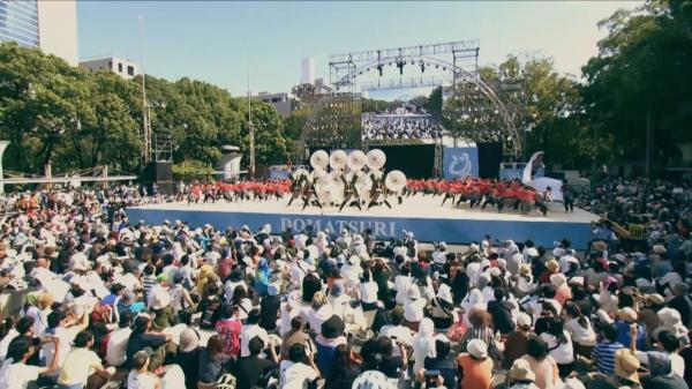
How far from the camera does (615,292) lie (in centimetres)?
604

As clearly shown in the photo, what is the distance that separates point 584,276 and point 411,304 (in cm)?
331

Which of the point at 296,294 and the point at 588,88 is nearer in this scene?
the point at 296,294

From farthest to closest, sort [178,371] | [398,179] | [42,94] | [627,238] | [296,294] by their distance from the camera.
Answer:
[42,94], [398,179], [627,238], [296,294], [178,371]

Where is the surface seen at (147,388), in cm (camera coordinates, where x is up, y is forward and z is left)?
(-158, 360, 163)

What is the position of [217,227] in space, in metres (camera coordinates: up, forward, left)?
(-1.28, 16.86, 4.92)

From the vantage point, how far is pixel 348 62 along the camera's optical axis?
3072 cm

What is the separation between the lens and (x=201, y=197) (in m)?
23.1

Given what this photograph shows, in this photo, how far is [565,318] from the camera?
5082 mm

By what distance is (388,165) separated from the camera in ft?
91.1

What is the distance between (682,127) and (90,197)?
32271 millimetres

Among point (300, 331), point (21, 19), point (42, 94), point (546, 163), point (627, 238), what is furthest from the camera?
point (21, 19)

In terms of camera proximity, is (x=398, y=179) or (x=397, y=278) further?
(x=398, y=179)

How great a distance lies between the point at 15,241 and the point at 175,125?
1318 inches

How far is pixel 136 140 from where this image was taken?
36.3 meters

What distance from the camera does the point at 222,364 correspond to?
4.04 m

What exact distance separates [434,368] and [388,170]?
79.0 feet

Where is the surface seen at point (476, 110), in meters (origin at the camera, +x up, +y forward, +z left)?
(5.74, 30.03, -8.92)

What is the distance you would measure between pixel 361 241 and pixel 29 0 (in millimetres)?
73444

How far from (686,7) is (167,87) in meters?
40.7

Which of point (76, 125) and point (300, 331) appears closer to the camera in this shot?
point (300, 331)

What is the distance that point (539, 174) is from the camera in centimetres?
2459

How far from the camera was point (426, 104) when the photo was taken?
105 feet
